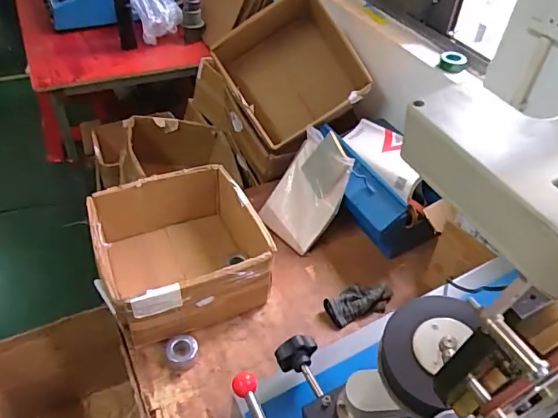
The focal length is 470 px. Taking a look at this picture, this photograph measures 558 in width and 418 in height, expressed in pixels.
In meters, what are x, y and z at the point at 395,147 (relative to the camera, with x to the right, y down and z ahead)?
(0.289, -0.151, 1.154)

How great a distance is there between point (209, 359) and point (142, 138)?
82.8 cm

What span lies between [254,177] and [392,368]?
99.2 centimetres

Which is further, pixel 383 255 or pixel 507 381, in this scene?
pixel 383 255

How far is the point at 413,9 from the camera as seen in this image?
1.29 m

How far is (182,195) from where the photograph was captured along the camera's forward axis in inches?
44.11

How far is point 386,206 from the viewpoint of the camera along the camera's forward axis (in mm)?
1052

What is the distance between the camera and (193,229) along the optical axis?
1156 mm

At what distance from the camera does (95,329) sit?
1033mm

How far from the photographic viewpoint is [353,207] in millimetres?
1101

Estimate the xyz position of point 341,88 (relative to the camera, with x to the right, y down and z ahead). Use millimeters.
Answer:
(166, -321, 1238)

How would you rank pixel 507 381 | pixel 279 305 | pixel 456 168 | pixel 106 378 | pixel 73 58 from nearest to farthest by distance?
pixel 456 168
pixel 507 381
pixel 279 305
pixel 106 378
pixel 73 58

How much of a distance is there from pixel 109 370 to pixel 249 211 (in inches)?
21.37

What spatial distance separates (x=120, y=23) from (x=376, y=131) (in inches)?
47.71

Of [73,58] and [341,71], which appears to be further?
[73,58]

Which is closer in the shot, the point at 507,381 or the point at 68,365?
the point at 507,381

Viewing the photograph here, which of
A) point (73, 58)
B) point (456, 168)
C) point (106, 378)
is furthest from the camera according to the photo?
point (73, 58)

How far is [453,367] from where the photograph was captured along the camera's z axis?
0.40 meters

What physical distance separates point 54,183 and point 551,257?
185.1 centimetres

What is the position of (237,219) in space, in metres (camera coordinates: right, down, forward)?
(-0.097, 0.024, 1.072)

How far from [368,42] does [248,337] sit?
885 millimetres

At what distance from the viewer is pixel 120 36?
1898 mm

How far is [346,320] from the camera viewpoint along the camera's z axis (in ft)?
3.33
